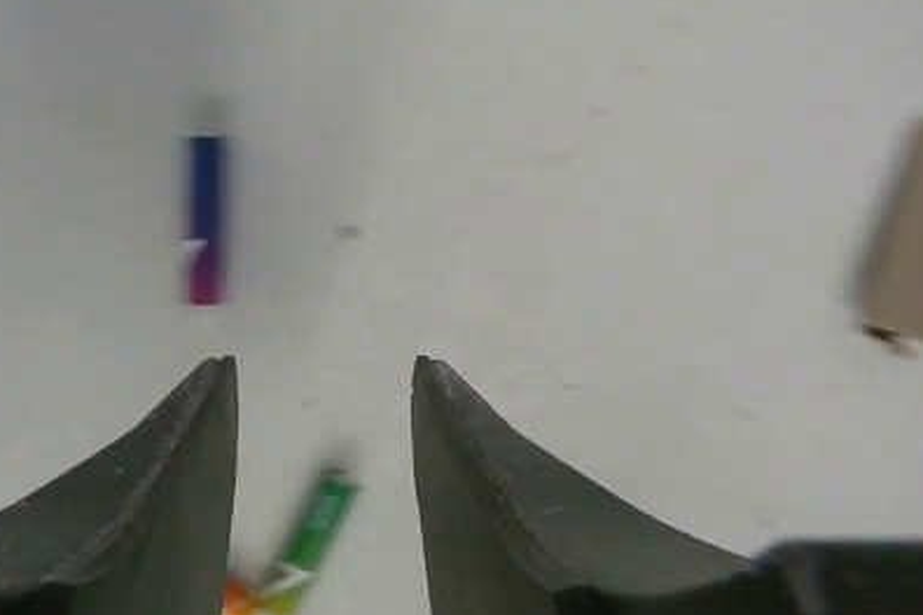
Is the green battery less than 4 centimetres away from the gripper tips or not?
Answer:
no
